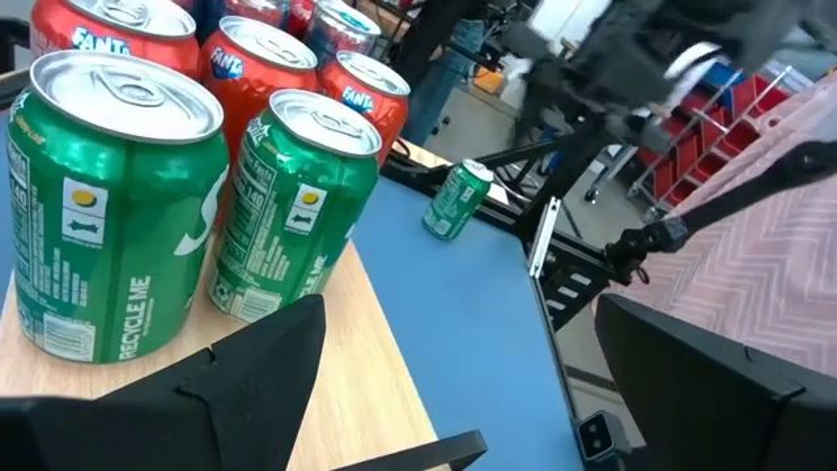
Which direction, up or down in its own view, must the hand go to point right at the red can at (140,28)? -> Up.
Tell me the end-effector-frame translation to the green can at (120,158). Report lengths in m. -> 0.108 m left, 0.034 m up, 0.040 m forward.
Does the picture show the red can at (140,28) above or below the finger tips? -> Above.
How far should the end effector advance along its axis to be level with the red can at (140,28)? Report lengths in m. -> 0.105 m.
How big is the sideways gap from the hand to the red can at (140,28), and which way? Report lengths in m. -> 0.133 m left.
